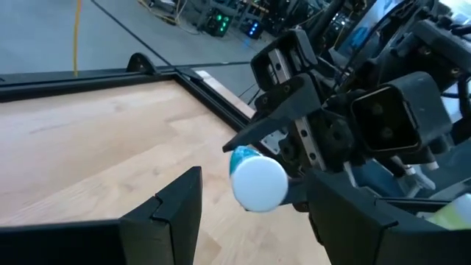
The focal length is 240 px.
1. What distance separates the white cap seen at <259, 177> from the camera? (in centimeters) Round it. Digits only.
10
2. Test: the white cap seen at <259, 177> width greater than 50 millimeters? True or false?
False.
